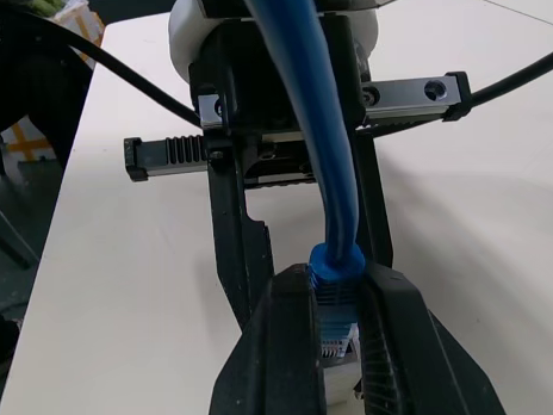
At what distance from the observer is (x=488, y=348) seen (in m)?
0.145

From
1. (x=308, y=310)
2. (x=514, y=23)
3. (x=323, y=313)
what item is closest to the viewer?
(x=308, y=310)

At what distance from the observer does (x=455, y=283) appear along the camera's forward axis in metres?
0.169

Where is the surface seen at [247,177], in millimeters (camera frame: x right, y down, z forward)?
(-10, -10, 156)

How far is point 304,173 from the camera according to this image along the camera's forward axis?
0.558 ft

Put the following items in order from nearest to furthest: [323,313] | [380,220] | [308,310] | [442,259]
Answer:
[308,310]
[323,313]
[380,220]
[442,259]

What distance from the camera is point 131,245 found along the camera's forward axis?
0.698 ft

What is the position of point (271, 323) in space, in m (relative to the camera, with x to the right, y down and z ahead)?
(-0.001, 0.018, 0.071)

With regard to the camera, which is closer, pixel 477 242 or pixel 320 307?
pixel 320 307

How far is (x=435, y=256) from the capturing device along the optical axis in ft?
0.597

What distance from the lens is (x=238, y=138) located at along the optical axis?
0.414 ft

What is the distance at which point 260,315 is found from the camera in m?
0.074

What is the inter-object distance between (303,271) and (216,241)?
0.039 metres

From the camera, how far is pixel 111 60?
18.8 cm

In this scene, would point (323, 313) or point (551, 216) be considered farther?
point (551, 216)

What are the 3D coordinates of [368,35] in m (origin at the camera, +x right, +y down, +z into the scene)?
(0.027, -0.051, 0.141)

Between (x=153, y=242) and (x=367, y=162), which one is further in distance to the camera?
(x=153, y=242)

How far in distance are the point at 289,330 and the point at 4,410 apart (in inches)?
5.24

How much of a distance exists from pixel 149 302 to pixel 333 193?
0.431ft

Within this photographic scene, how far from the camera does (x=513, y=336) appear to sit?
147mm

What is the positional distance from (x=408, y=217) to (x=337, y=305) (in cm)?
11.9

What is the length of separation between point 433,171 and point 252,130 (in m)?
0.135
